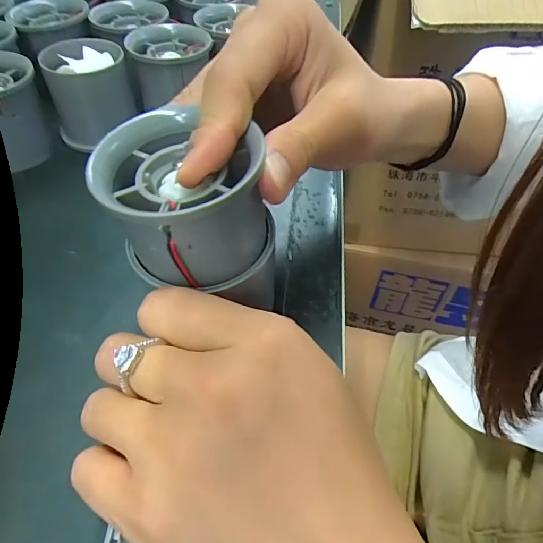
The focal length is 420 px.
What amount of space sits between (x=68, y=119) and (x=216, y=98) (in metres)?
0.184

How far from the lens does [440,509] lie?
0.934 feet

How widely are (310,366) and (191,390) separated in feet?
0.114

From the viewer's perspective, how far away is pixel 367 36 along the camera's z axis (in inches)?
17.90

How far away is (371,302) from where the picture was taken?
2.472ft

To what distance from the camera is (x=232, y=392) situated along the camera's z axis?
0.368 feet

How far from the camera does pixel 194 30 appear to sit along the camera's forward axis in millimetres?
292

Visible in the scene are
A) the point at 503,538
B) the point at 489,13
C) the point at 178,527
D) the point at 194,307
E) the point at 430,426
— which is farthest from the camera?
the point at 430,426

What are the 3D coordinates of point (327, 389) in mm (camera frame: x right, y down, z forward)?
(16, 35, 124)

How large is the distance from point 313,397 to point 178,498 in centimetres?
4.4

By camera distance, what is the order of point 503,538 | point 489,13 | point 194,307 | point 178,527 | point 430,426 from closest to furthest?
point 178,527
point 194,307
point 503,538
point 489,13
point 430,426

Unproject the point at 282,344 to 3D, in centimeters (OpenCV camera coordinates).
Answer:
(0.3, 2.1, 12.2)

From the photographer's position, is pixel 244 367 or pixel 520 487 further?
pixel 520 487

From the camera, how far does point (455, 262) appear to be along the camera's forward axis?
2.168 ft

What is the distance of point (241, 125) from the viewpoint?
5.30 inches

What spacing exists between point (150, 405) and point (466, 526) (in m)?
0.271

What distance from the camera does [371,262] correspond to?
67.8 centimetres

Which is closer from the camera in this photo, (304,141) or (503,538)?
(304,141)

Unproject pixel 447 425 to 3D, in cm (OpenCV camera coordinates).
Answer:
(13.2, 11.6, 31.7)

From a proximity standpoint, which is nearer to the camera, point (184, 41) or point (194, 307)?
point (194, 307)

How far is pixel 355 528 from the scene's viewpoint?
0.110 m

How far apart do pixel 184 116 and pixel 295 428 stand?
11.0 cm

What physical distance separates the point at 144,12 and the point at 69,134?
0.119 meters
